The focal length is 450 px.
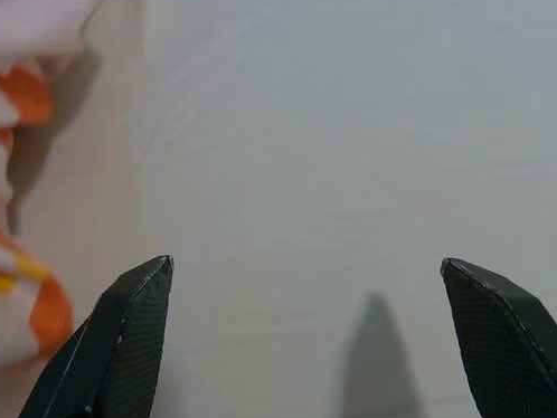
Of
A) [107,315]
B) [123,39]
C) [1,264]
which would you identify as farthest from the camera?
[123,39]

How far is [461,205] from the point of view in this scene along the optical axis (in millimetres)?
156

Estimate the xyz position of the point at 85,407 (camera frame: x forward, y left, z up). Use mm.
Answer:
(63, 27, -28)

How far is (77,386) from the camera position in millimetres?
66

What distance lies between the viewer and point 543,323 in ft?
0.257

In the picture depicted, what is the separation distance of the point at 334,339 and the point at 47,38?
0.479 feet

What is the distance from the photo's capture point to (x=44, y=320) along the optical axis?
0.387 ft

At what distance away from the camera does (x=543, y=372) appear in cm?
7.0

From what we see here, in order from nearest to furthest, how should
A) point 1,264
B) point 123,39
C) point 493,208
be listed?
1. point 1,264
2. point 493,208
3. point 123,39

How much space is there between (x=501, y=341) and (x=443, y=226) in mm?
74

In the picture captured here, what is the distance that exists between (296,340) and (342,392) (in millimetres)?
20

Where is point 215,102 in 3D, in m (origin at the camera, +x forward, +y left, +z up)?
(0.193, 0.027, 0.045)

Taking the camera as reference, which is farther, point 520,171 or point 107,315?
point 520,171

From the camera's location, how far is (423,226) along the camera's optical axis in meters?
0.152

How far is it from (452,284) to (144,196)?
11.5 cm

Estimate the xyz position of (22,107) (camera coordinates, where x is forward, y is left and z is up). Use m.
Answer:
(0.161, 0.091, 0.036)

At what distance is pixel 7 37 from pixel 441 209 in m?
0.156

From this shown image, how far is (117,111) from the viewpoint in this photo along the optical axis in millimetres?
196

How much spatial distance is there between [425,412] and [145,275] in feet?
0.281

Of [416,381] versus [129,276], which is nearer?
[129,276]

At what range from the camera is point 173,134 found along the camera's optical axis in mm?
187

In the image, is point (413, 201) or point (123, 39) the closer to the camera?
point (413, 201)

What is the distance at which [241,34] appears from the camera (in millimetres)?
210
